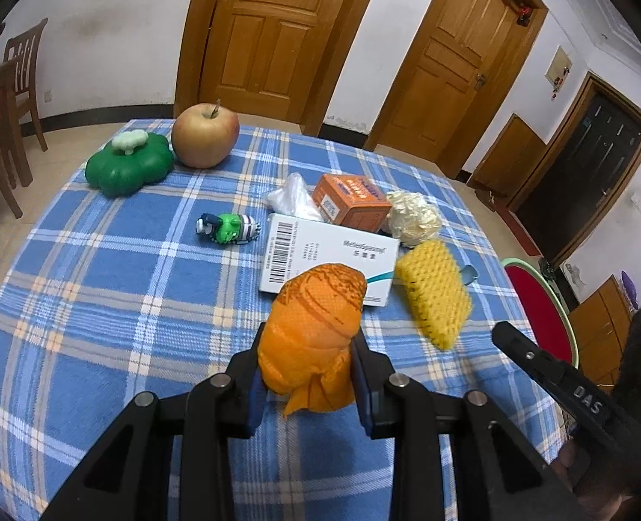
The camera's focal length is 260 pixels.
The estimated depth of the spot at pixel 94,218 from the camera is 16 cm.
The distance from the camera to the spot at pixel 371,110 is 154 cm.
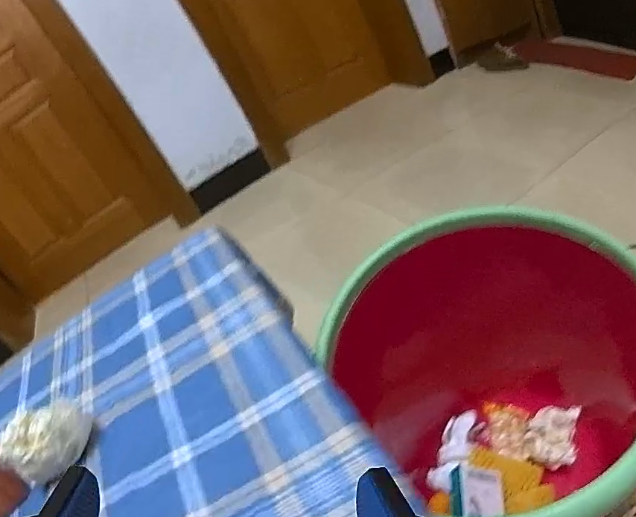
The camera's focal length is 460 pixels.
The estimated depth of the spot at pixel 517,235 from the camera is 33 cm.
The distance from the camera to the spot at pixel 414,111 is 191 cm.
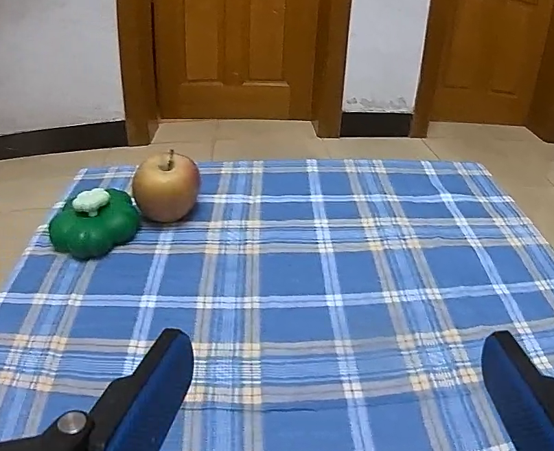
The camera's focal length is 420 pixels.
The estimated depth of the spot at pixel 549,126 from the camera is 198 cm.
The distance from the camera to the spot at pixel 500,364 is 9 cm.
